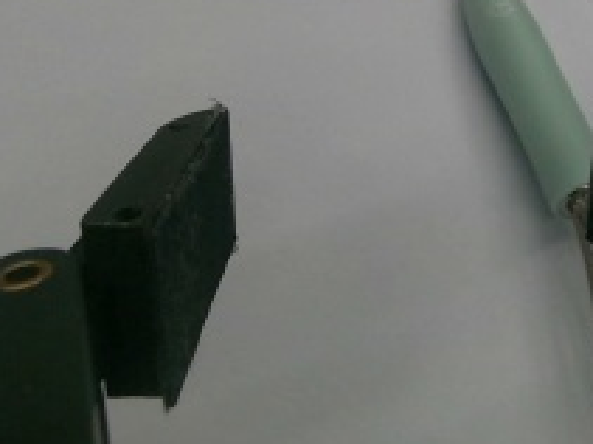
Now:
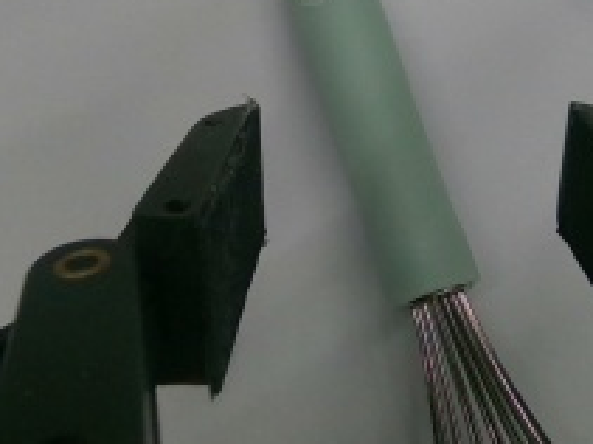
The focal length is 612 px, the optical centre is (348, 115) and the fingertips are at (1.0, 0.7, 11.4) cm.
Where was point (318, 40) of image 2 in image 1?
[499, 39]
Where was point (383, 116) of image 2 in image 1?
[548, 83]
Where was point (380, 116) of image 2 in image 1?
[546, 83]
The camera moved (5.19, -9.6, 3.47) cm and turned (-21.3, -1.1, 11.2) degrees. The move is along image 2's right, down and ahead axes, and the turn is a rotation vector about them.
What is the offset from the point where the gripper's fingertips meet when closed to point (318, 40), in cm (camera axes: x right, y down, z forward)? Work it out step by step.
In image 1: (499, 39)
Lens distortion: small
Corrected for the turn = (499, 39) rotated by (21.3, 1.1, -11.2) degrees = (489, -251)
Parallax in y = -251 − 40 = -291 px
Pixels from centre = -251 − 115 = -366 px
Depth = (focal length × move down − pixels from centre × move ahead) / parallax = (612 × (-9.6) − (-366) × 3.47) / (-291) = (-5875.2 − (-1270.02)) / (-291) = -4605.18 / (-291) = 15.8 cm
Right of the camera = (x − centre x) × depth / focal length = (318 − 348) × 15.8 / 612 = -0.8 cm
Down from the camera = (y − centre y) × depth / focal length = (40 − 115) × 15.8 / 612 = -1.9 cm
Offset = (right, down, depth) − fingertips = (-0.8, -1.9, 15.8) − (1.0, 0.7, 11.4) = (-1.8, -2.6, 4.4) cm
Would the fingertips close on that exact spot? no
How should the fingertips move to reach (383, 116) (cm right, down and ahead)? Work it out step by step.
In image 1: (548, 83)
Lens distortion: small
Corrected for the turn = (548, 83) rotated by (21.3, 1.1, -11.2) degrees = (549, -207)
Parallax in y = -207 − 116 = -323 px
Pixels from centre = -207 − 115 = -322 px
Depth = (focal length × move down − pixels from centre × move ahead) / parallax = (612 × (-9.6) − (-322) × 3.47) / (-323) = (-5875.2 − (-1117.34)) / (-323) = -4757.86 / (-323) = 14.7 cm
Right of the camera = (x − centre x) × depth / focal length = (383 − 348) × 14.7 / 612 = 0.8 cm
Down from the camera = (y − centre y) × depth / focal length = (116 − 115) × 14.7 / 612 = 0.0 cm
Offset = (right, down, depth) − fingertips = (0.8, 0.0, 14.7) − (1.0, 0.7, 11.4) = (-0.2, -0.7, 3.3) cm
Would the fingertips close on that exact spot? no
